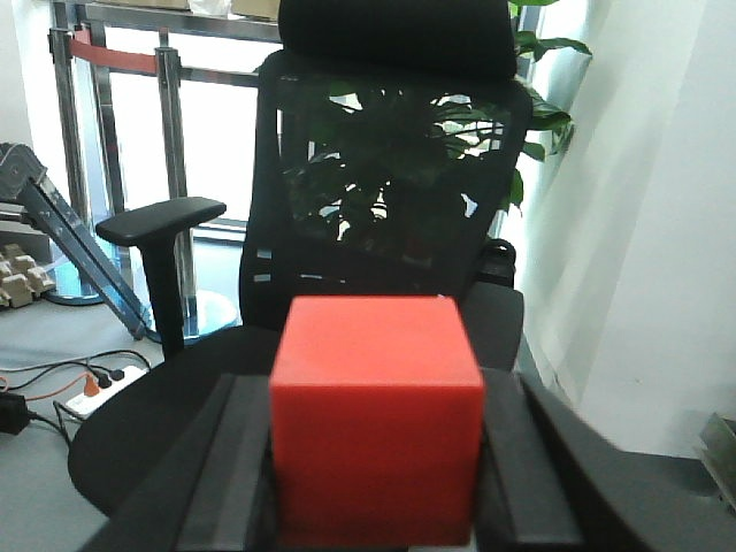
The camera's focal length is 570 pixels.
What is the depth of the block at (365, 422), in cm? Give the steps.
True size ~ 3.2 cm
Endpoints: (271, 422), (482, 422)
Size in pixels = 482 - 271 = 211 px
Depth = focal length * true size / size in pixels = 570 * 3.2 / 211 = 8.6 cm
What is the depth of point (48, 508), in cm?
122.5
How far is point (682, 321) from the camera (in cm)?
119.1
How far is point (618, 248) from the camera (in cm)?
121.4
